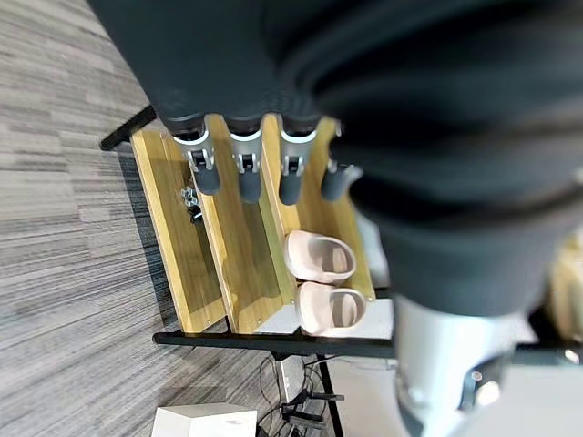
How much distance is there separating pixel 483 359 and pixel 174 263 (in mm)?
788

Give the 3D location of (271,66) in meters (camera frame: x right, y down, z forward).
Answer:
(-0.006, -0.041, 0.067)

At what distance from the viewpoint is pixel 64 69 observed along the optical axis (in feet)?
2.247

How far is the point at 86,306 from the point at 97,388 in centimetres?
18.7

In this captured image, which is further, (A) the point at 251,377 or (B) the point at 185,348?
(A) the point at 251,377

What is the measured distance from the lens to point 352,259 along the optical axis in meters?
0.641

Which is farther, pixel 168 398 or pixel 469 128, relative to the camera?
pixel 168 398

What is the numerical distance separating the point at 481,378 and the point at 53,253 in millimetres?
789

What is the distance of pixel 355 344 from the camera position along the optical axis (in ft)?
1.629

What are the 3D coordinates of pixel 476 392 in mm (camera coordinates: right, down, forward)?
(53, 46, 85)

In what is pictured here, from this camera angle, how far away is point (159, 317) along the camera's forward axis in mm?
809

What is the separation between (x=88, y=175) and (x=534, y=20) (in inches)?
34.27

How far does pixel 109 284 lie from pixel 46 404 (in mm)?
263

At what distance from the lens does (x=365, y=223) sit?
73.4 cm

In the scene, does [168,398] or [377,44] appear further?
[168,398]

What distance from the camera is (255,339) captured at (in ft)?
1.969

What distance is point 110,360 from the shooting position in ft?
2.230

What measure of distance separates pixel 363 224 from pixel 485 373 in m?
0.672

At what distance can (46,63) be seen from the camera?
2.135 ft

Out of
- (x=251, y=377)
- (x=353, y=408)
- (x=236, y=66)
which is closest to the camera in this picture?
(x=236, y=66)

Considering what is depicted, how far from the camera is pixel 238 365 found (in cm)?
105.3

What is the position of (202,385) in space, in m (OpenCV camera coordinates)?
(-0.301, 0.466, 0.900)

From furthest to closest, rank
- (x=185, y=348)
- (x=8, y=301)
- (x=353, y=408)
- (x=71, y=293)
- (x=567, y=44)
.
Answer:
1. (x=353, y=408)
2. (x=185, y=348)
3. (x=71, y=293)
4. (x=8, y=301)
5. (x=567, y=44)
